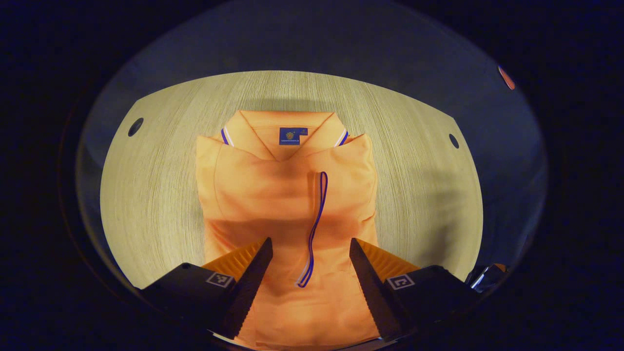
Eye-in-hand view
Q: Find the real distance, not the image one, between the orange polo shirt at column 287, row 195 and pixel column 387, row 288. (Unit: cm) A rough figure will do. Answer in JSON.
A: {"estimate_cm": 15}
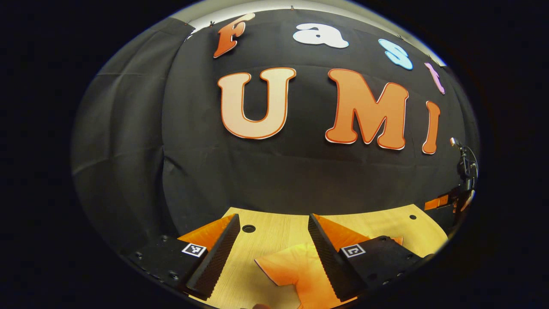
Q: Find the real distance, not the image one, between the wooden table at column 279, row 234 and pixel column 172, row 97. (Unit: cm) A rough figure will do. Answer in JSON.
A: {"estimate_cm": 84}
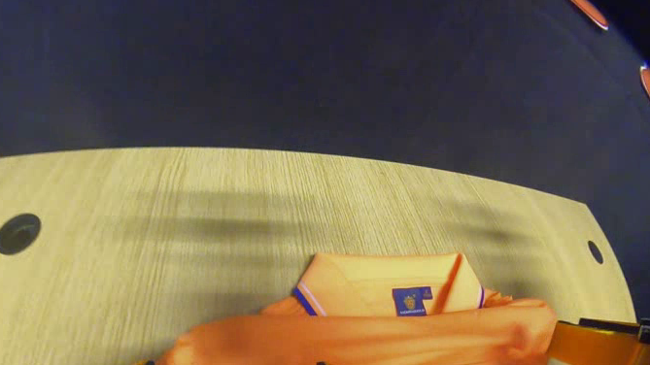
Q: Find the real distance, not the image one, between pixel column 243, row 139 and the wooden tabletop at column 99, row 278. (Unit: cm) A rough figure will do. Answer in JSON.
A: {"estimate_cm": 22}
